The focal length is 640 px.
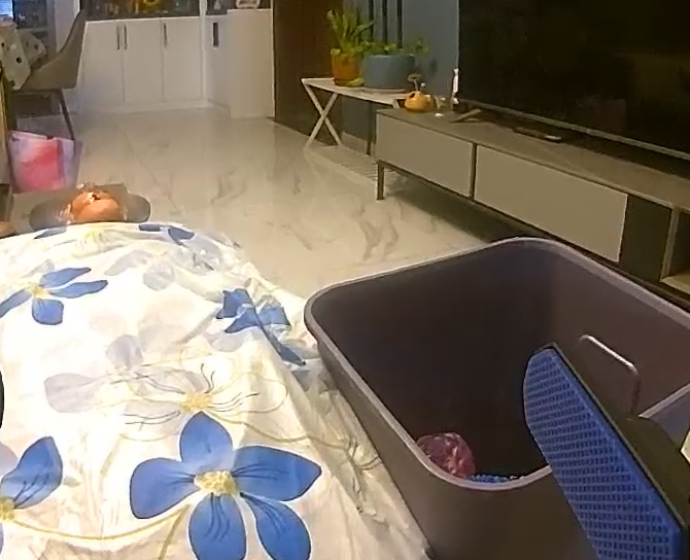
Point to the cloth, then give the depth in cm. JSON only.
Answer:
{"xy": [100, 433], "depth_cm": 31.2}

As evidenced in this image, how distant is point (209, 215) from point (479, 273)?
2.130m

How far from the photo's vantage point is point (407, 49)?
2897mm

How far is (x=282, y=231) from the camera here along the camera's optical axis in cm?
236.3

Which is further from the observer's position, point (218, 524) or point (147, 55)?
point (147, 55)

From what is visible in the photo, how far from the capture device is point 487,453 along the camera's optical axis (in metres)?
0.571

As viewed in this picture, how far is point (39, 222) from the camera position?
990mm

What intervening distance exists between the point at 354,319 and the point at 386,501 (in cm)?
16.9

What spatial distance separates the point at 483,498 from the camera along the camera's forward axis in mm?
273

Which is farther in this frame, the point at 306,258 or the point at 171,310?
the point at 306,258

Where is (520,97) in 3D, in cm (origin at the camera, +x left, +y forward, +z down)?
(-64.3, 216.4, -63.3)

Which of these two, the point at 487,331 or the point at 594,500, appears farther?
the point at 487,331

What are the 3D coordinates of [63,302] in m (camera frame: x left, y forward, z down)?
(0.203, 0.433, 0.021)

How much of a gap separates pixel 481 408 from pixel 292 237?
1.803 m

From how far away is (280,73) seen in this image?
14.971ft

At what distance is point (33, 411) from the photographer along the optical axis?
325 millimetres

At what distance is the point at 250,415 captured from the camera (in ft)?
1.124

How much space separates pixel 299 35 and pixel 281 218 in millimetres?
2243
